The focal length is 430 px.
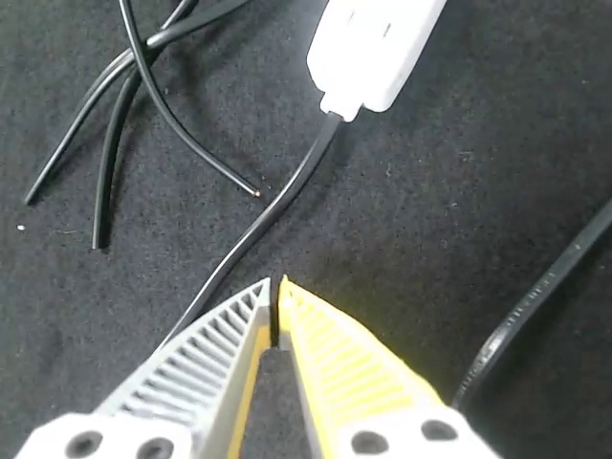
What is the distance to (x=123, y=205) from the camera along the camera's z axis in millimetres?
158

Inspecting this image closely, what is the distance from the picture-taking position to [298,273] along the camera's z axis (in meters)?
0.142

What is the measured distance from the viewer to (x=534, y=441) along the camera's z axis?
0.122 m

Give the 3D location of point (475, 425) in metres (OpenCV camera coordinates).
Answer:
(0.051, 0.058, 0.126)

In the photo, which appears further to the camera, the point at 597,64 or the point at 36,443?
the point at 597,64

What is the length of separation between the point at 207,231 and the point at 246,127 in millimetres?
39

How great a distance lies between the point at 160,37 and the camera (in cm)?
14.6

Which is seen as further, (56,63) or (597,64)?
(56,63)

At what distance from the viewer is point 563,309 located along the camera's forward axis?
0.409 ft

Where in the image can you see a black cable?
[286,197]

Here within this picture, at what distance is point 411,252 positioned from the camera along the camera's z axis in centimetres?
13.6

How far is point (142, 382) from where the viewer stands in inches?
3.38

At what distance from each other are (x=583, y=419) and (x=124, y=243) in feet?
0.503

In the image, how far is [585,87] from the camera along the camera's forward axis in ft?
0.434

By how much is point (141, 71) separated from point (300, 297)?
90mm

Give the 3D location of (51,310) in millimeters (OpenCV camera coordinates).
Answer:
(-89, 31, 159)

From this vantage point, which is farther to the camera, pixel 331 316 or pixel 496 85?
pixel 496 85

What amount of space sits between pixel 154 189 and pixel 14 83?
0.260ft
